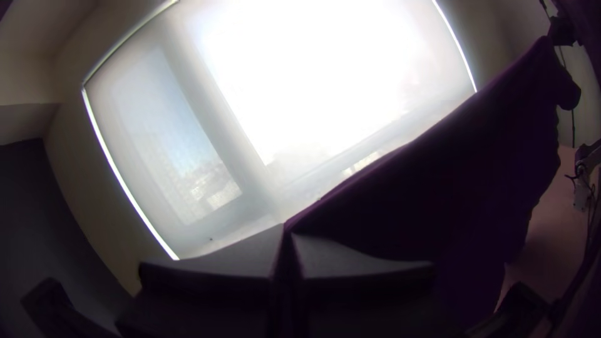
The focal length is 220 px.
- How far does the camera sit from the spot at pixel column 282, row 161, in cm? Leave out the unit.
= 86.2
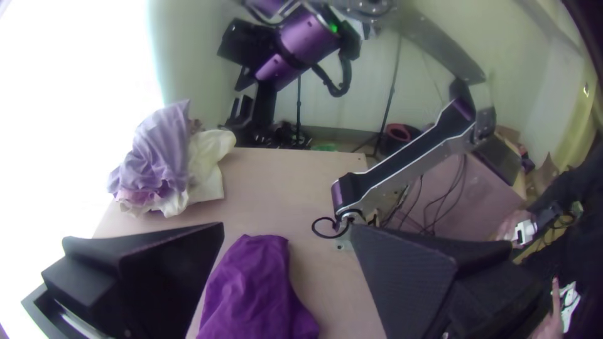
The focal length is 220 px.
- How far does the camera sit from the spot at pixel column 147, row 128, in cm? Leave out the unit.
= 47.7
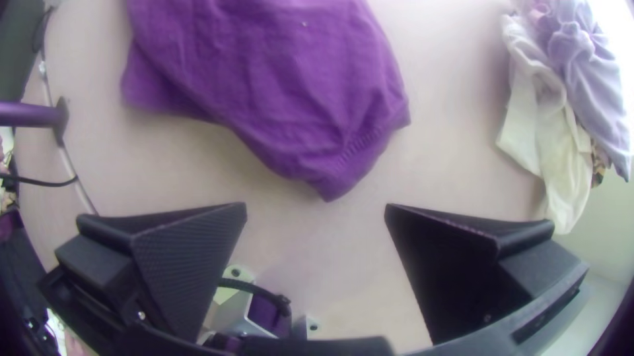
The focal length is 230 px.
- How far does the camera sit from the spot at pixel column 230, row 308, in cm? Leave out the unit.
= 15.3
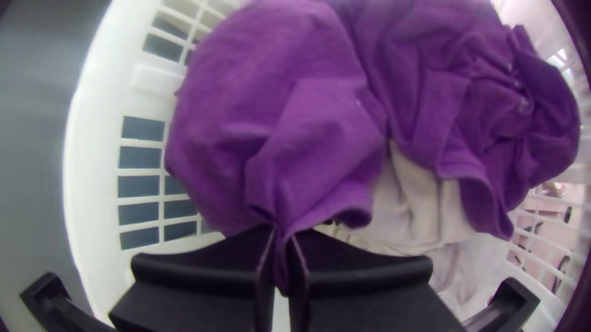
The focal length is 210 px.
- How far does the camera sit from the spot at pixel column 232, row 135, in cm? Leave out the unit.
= 8.9
